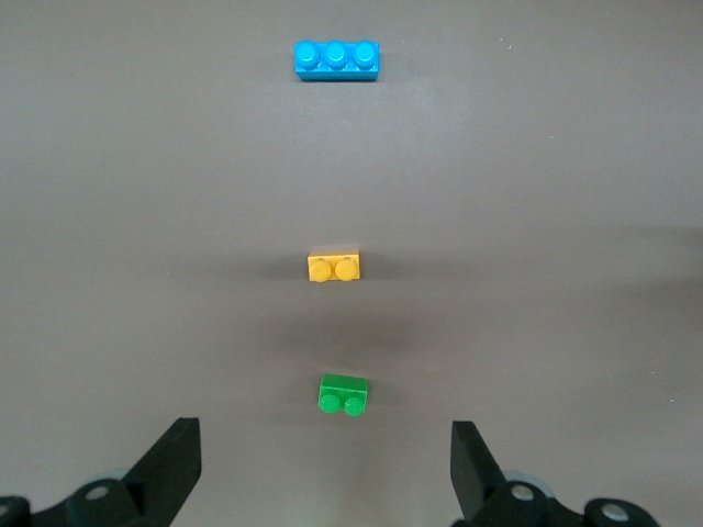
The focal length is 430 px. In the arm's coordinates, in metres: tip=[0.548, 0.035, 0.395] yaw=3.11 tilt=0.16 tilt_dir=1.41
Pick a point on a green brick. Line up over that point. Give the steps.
Green brick: at (345, 392)
Going straight down, the gripper lands at: (352, 241)
Gap right in the picture ≈ -0.013 m
Gap up in the picture ≈ -0.191 m
Picture right, in the arm's axes = (cos(yaw), sin(yaw)) = (cos(3.11), sin(3.11)) = (-1.000, 0.032)
Picture up, in the arm's axes = (-sin(yaw), cos(yaw)) = (-0.032, -1.000)
Move = gap right * picture right + gap up * picture up = -0.013 * (-1.000, 0.032) + (-0.191) * (-0.032, -1.000) = (0.019, 0.191) m
Goal = tip + move = (0.548, 0.035) + (0.019, 0.191) = (0.567, 0.226) m
Length of the move = sqrt(0.019^2 + 0.191^2) = 0.192 m
Lined up before moving (within 0.02 m)? 0.192 >= 0.02, so no
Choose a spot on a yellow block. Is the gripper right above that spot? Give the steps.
Yellow block: at (325, 266)
Going straight down, the gripper lands at: (352, 241)
Gap right in the picture ≈ -0.031 m
Gap up in the picture ≈ -0.020 m
Picture right, in the arm's axes = (cos(yaw), sin(yaw)) = (cos(3.11), sin(3.11)) = (-1.000, 0.032)
Picture up, in the arm's axes = (-sin(yaw), cos(yaw)) = (-0.032, -1.000)
Move = gap right * picture right + gap up * picture up = -0.031 * (-1.000, 0.032) + (-0.020) * (-0.032, -1.000) = (0.032, 0.019) m
Goal = tip + move = (0.548, 0.035) + (0.032, 0.019) = (0.580, 0.054) m
Length of the move = sqrt(0.032^2 + 0.019^2) = 0.037 m
Lined up (within 0.02 m)? 0.037 >= 0.02, so no
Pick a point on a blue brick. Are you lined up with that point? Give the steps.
Blue brick: at (335, 59)
Going straight down, the gripper lands at: (352, 241)
Gap right in the picture ≈ -0.013 m
Gap up in the picture ≈ 0.208 m
Picture right, in the arm's axes = (cos(yaw), sin(yaw)) = (cos(3.11), sin(3.11)) = (-1.000, 0.032)
Picture up, in the arm's axes = (-sin(yaw), cos(yaw)) = (-0.032, -1.000)
Move = gap right * picture right + gap up * picture up = -0.013 * (-1.000, 0.032) + 0.208 * (-0.032, -1.000) = (0.006, -0.208) m
Goal = tip + move = (0.548, 0.035) + (0.006, -0.208) = (0.554, -0.173) m
Length of the move = sqrt(0.006^2 + (-0.208)^2) = 0.208 m
Lined up (within 0.02 m)? 0.208 >= 0.02, so no
